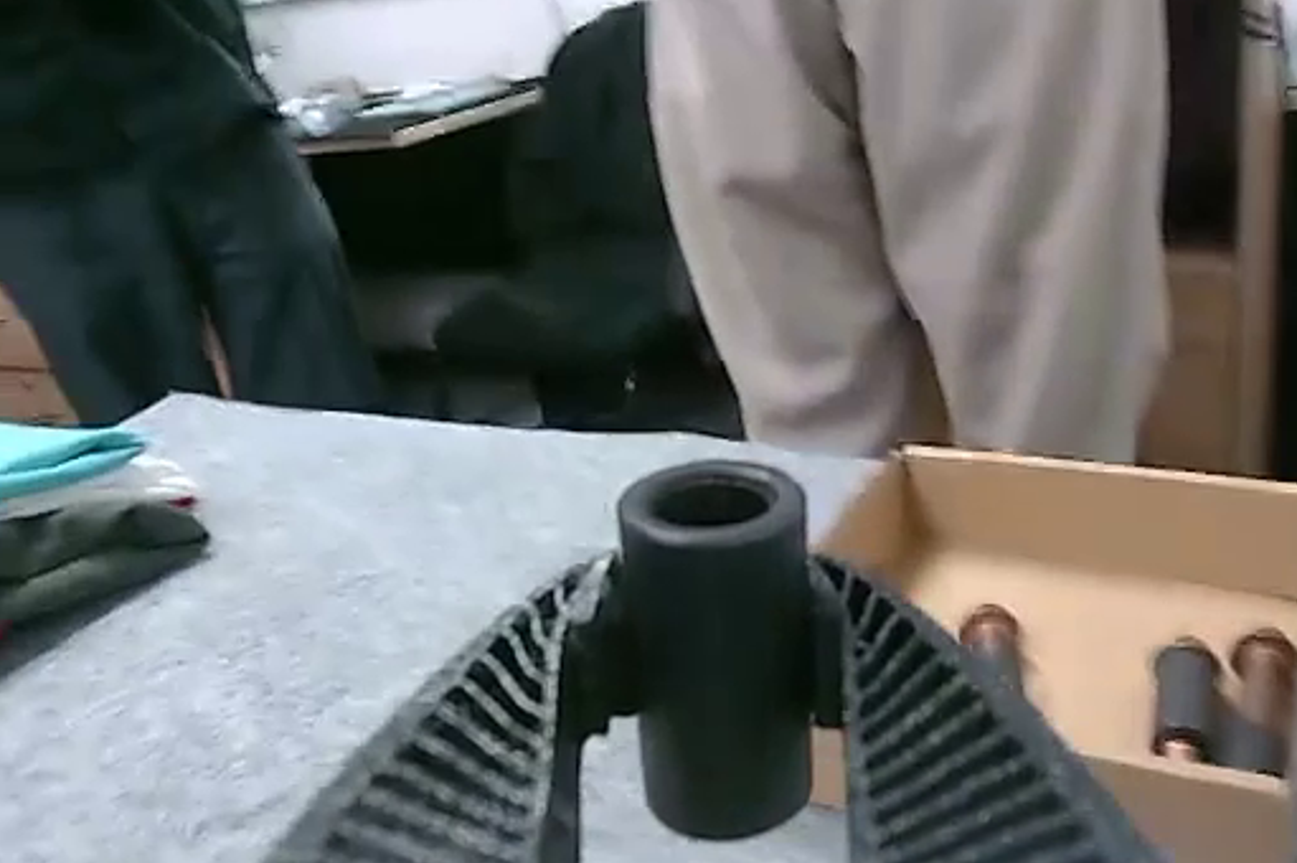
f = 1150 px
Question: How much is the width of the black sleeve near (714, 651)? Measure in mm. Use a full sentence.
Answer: The span of the black sleeve near (714, 651) from edge to edge is 22 millimetres.

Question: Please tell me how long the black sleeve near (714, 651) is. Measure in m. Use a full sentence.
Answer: The length of the black sleeve near (714, 651) is about 0.044 metres.

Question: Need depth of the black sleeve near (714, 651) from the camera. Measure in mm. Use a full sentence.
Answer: The black sleeve near (714, 651) appears at a camera distance of 123 millimetres.

